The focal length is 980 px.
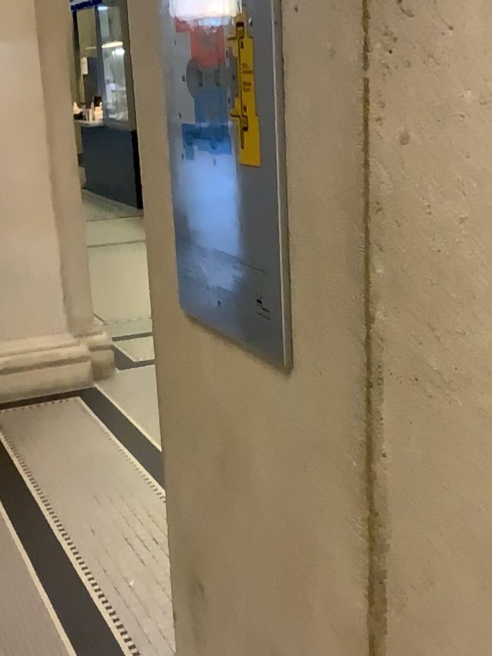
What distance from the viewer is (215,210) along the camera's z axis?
1.51m

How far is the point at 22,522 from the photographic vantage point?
3.59m

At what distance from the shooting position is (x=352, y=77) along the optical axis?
1.10m

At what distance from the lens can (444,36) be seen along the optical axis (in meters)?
1.11

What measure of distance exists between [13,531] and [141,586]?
0.66 m

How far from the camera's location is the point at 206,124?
1.50 meters

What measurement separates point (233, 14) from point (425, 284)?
1.59 ft

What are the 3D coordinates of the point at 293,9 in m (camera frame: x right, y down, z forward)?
(0.06, -0.39, 1.21)

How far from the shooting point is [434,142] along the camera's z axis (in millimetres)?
1139

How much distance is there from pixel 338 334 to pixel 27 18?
4229mm

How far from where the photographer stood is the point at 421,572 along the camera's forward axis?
1.27 meters

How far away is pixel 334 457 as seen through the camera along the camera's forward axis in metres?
1.28

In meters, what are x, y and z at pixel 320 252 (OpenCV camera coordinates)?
(0.09, -0.10, 1.23)

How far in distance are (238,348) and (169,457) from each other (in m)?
0.47

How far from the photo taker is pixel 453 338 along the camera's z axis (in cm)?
121

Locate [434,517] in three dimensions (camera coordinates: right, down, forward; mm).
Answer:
(246, 247, 1262)
